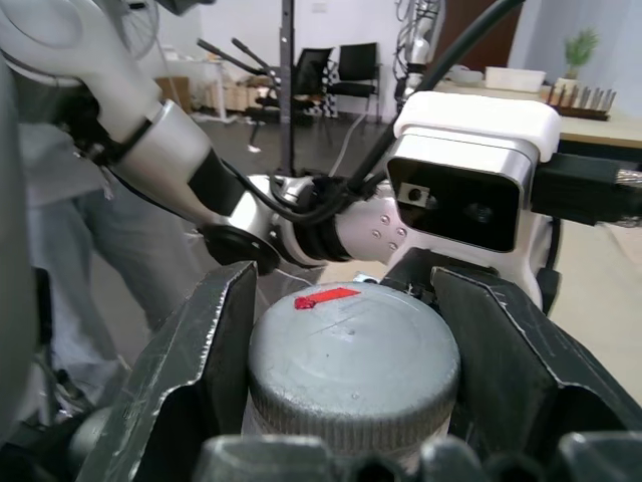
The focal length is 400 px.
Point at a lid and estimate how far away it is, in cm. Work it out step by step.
Location: (352, 367)
Endpoints: (248, 347), (457, 389)
Apparent size = sqrt((457 - 248)^2 + (389 - 347)^2) = 213 px
Real size: about 4.2 cm
Depth = focal length * real size / apparent size = 400 * 4.2 / 213 = 7.9 cm
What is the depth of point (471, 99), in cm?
12.3
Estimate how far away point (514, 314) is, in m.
0.069
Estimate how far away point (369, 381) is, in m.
0.074
